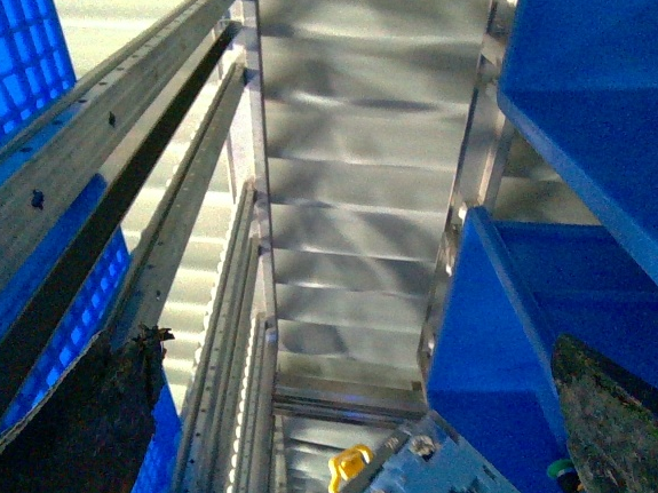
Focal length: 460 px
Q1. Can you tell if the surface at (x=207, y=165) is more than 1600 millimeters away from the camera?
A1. no

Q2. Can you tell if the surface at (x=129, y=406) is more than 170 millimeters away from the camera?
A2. no

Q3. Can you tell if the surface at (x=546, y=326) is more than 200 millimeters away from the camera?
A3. yes

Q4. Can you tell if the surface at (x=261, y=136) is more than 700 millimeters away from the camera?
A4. yes

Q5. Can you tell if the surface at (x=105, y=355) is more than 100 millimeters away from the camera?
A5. no

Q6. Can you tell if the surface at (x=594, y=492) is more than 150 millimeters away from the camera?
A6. no

